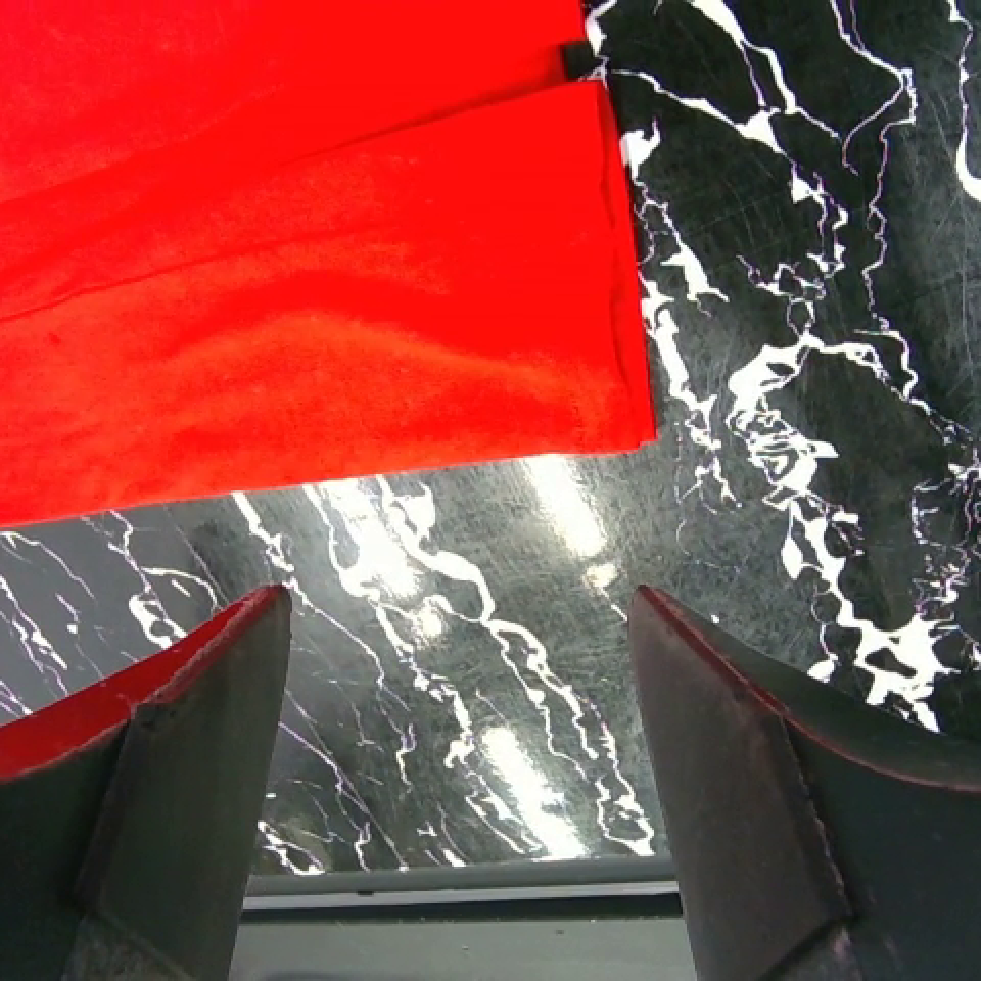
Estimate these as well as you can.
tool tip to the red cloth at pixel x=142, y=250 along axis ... 18 centimetres
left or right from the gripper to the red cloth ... Left
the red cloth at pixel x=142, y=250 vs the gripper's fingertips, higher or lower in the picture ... Higher
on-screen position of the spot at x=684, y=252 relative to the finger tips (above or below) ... Above
